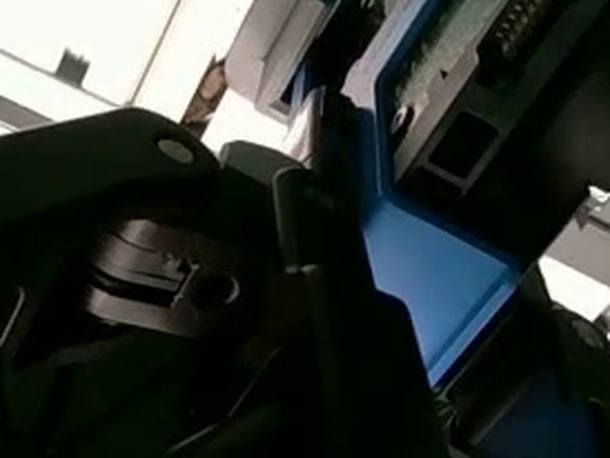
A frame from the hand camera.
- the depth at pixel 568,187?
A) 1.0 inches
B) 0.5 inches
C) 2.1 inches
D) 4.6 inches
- D) 4.6 inches
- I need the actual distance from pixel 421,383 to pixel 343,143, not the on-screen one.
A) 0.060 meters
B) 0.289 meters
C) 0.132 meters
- A) 0.060 meters
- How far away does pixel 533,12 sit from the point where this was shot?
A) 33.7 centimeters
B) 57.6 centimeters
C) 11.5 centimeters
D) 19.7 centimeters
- C) 11.5 centimeters
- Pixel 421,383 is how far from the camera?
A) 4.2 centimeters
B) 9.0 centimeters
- B) 9.0 centimeters
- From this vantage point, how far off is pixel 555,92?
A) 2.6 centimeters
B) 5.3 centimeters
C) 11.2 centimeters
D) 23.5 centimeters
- C) 11.2 centimeters
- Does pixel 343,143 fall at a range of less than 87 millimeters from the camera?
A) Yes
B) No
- B) No
